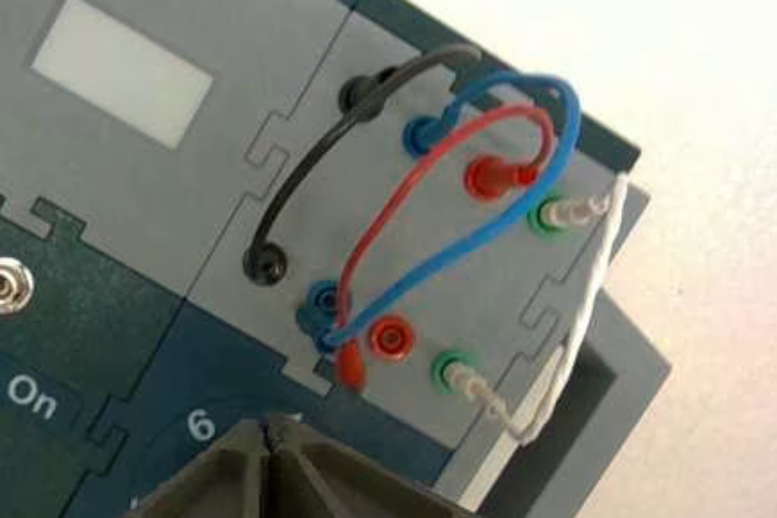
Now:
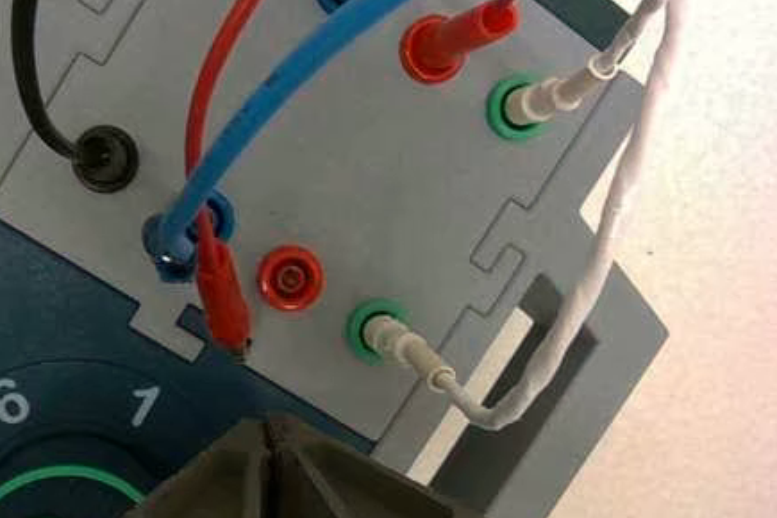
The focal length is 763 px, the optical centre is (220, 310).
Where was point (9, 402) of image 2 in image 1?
[201, 426]
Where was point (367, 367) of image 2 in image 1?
[446, 398]
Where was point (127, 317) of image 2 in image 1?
[280, 367]
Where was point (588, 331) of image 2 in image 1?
[605, 368]
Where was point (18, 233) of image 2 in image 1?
[206, 313]
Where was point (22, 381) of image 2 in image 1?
[210, 411]
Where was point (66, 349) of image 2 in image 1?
[239, 389]
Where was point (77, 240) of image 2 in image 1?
[246, 316]
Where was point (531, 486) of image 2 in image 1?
[570, 481]
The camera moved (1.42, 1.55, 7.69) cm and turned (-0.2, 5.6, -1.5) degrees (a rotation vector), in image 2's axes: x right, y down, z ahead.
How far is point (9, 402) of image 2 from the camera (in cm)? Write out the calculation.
Same point in image 1: (201, 426)
Lens distortion: small
Corrected for the turn = (201, 426) rotated by (0.2, -5.6, 1.5) degrees = (123, 423)
Disparity in x = 123 - 9 = 114 px
Pixels from centre = 123 - 220 = -97 px
Depth = (focal length * move right - pixels from centre * move ahead) / disparity = (763 * 1.42 - (-97) * 7.69) / 114 = (1083.46 - (-745.93)) / 114 = 1829.39 / 114 = 16.0 cm
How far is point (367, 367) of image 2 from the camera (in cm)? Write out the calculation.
Same point in image 1: (446, 398)
Lens distortion: small
Corrected for the turn = (446, 398) rotated by (0.2, -5.6, 1.5) degrees = (365, 398)
Disparity in y = 398 - 367 = 31 px
Pixels from centre = 398 - 310 = 88 px
Depth = (focal length * move down - pixels from centre * move ahead) / disparity = (763 * 1.55 - 88 * 7.69) / 31 = (1182.65 - 676.72) / 31 = 505.93 / 31 = 16.3 cm
